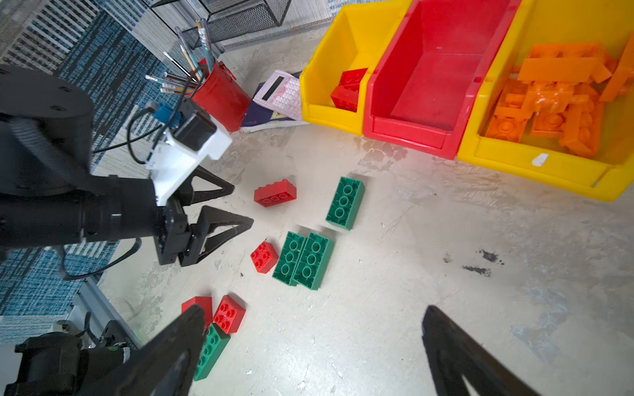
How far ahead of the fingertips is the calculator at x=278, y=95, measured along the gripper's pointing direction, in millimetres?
424 mm.
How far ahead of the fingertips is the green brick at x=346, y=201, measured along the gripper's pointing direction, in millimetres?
215 mm.
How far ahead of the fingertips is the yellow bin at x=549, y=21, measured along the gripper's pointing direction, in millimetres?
229 mm.
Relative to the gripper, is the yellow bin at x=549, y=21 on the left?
No.
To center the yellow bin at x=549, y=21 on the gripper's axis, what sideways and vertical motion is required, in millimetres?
Right 258 mm; up 136 mm.
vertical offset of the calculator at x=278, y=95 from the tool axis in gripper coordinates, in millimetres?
Up 53 mm.
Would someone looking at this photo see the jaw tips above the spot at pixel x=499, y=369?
Yes.
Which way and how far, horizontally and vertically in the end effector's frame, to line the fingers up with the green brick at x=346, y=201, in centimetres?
Right 5.0 cm; down 6.2 cm.
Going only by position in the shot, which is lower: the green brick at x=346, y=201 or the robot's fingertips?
The robot's fingertips.
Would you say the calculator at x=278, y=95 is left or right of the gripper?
Left.
